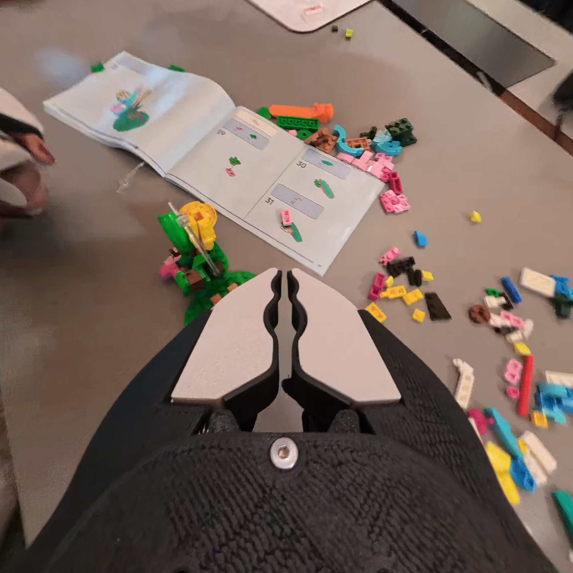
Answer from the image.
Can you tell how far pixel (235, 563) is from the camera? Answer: roughly 3.7 centimeters
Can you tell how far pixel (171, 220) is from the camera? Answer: roughly 17.3 centimeters
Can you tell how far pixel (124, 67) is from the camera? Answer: roughly 30.8 centimeters
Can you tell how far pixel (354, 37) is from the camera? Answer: roughly 33.1 centimeters
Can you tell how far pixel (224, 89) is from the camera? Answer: roughly 29.8 centimeters
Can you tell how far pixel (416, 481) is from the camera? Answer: roughly 4.6 centimeters
